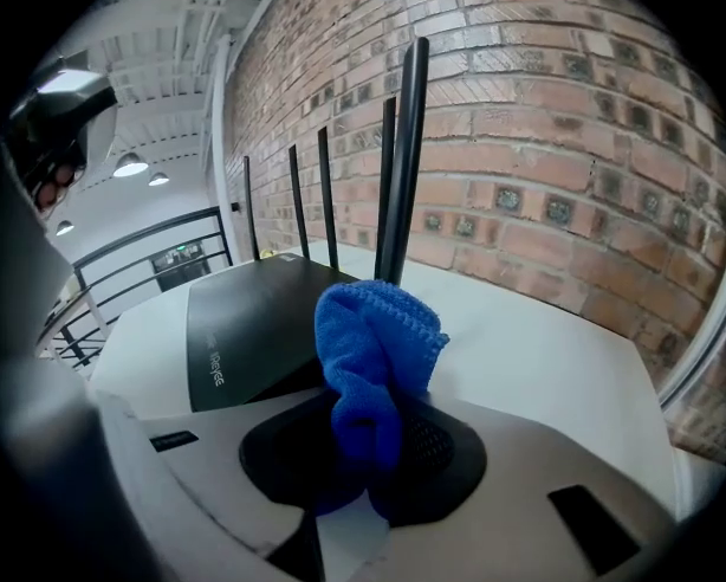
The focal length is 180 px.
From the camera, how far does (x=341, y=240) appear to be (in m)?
0.55

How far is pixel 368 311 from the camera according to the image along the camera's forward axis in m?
0.09

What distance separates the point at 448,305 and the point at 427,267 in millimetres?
140

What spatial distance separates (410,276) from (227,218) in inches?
63.83

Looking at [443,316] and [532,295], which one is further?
[532,295]

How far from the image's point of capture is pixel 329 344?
0.307ft

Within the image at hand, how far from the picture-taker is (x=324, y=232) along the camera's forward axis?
1.968 feet

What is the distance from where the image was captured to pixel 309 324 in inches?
5.55

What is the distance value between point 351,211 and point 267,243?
85.4 centimetres

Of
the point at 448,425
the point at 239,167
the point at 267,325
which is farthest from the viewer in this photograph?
the point at 239,167

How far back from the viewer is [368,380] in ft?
0.28

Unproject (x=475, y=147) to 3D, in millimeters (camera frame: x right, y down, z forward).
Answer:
(186, -242, 220)

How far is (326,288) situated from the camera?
194mm

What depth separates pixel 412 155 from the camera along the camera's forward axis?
0.07 metres

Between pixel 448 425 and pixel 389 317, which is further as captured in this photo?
pixel 389 317

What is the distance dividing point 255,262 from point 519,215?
1.466ft

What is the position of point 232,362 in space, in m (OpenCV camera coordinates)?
(-0.092, 0.050, 0.105)

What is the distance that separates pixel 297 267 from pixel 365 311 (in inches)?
7.39

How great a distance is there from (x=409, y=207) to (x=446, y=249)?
29.2cm

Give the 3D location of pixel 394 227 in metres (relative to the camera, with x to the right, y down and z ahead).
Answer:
(0.016, -0.032, 0.086)

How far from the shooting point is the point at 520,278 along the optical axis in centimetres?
24.8

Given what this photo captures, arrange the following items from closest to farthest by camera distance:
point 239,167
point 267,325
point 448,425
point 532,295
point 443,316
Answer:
point 448,425 < point 267,325 < point 443,316 < point 532,295 < point 239,167

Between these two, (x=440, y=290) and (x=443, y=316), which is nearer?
(x=443, y=316)
